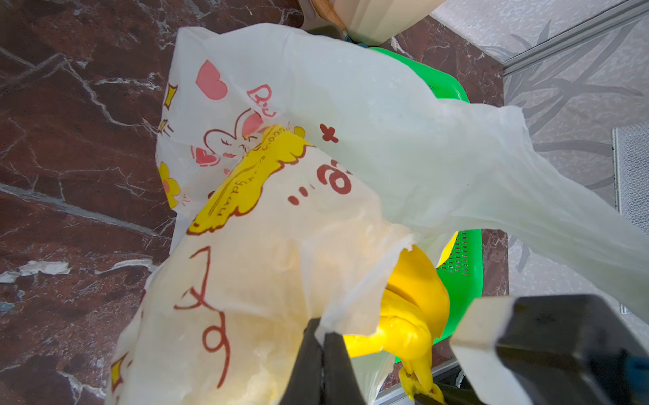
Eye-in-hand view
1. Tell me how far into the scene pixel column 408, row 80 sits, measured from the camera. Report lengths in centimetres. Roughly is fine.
It's about 14 cm away.
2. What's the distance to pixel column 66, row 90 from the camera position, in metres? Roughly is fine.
About 0.22 m.
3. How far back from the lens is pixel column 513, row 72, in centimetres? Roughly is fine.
Close to 69 cm.
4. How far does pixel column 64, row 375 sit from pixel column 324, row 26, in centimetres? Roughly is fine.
49 cm
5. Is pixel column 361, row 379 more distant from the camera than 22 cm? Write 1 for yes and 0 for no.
0
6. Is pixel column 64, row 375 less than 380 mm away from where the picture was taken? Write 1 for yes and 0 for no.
1
